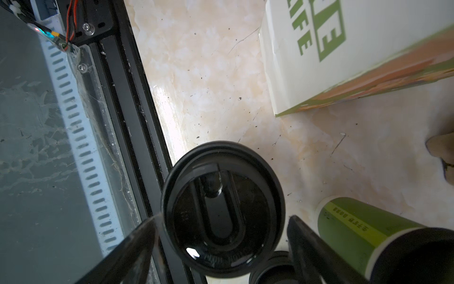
**Question:** how far is the round black sip lid at pixel (223, 204) away from the gripper tips
Round it. Tell me briefly.
**Answer:** 1 cm away.

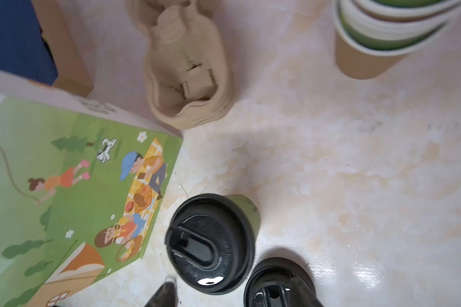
**Question:** how far is the round black sip lid at pixel (210, 238) away from the gripper tips
Round it. Tell me briefly.
**Answer:** 9 cm away.

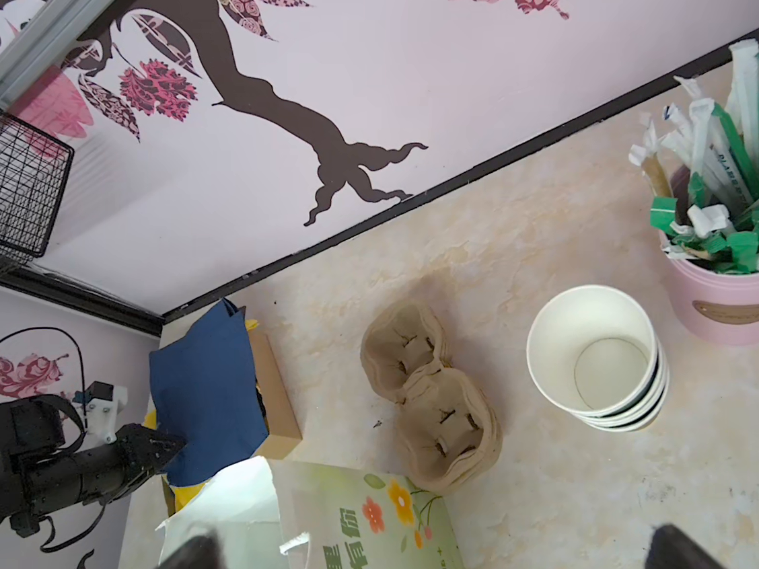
**Question:** how far is the brown cup carrier at pixel (448, 426) away from the gripper tips
Round it. Tell me briefly.
**Answer:** 42 cm away.

